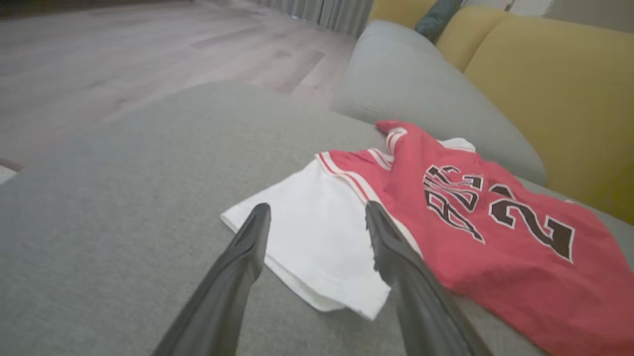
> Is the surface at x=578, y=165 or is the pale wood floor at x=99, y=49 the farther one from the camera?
The pale wood floor at x=99, y=49
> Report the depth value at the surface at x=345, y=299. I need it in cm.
14.9 cm
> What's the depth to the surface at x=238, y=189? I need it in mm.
208 mm
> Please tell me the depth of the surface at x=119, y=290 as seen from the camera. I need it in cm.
13.6 cm
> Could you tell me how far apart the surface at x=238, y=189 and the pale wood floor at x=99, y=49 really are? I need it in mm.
1518 mm
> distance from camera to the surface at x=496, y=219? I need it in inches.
9.0 in
